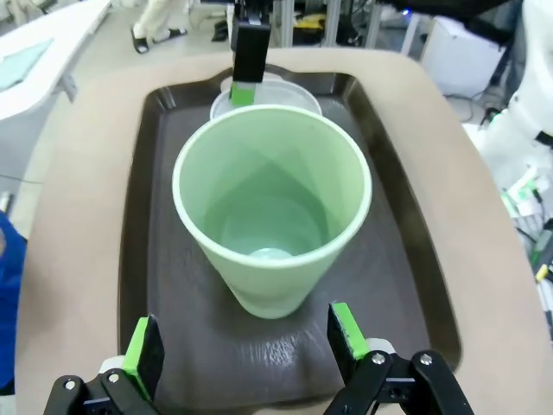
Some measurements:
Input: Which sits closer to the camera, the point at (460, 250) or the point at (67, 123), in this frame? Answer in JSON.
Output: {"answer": "point at (460, 250)"}
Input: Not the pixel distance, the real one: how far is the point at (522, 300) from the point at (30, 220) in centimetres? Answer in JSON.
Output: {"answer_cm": 178.5}
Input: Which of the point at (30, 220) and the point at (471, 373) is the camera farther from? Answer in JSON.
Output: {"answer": "point at (30, 220)"}
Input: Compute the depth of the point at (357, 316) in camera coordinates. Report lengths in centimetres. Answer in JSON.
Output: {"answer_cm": 26.1}
